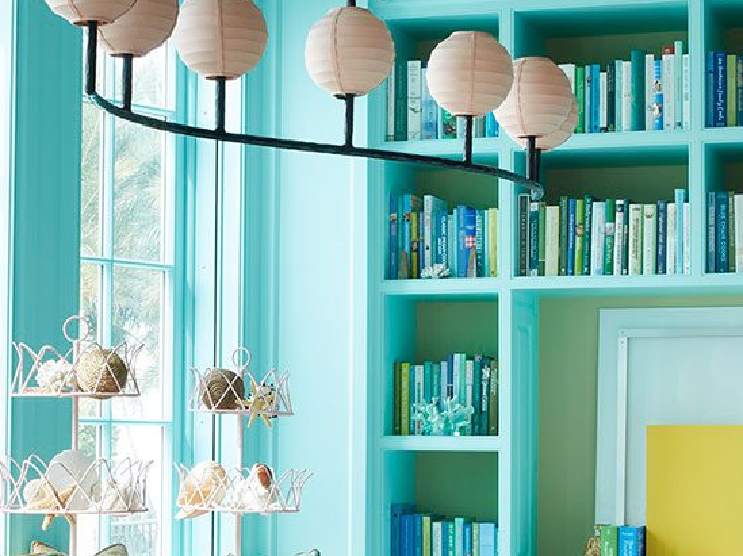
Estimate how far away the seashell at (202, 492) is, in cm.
434.4
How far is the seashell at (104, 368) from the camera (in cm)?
413.7
